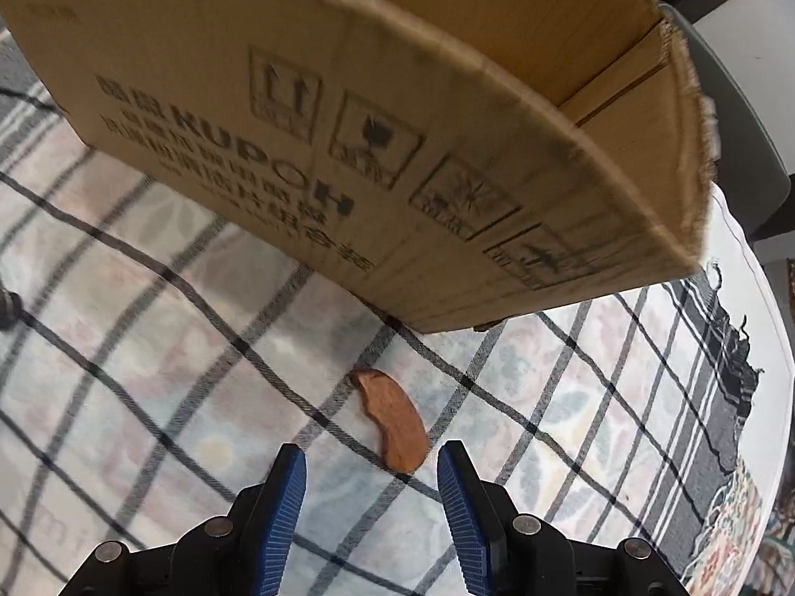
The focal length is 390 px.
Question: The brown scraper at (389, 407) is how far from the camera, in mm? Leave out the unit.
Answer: 178

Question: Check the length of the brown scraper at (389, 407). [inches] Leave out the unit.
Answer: 2.1

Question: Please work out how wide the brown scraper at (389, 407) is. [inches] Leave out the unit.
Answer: 0.8

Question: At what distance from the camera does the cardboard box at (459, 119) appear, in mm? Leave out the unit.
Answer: 51

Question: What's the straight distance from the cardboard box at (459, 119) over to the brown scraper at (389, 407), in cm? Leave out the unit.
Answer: 14.1

